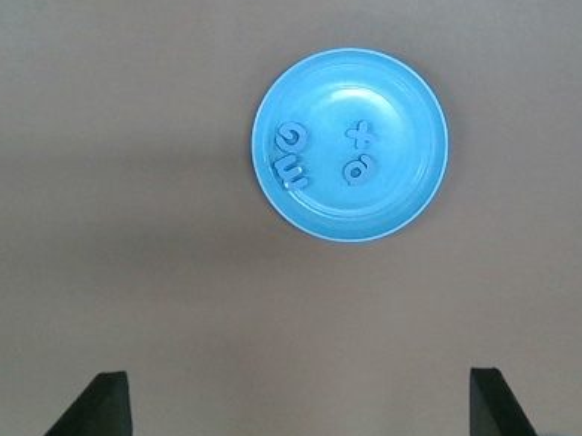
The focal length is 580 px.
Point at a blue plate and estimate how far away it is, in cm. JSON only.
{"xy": [349, 136], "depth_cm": 60.1}
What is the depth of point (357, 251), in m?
0.629
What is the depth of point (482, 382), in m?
0.140
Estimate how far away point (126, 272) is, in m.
0.638
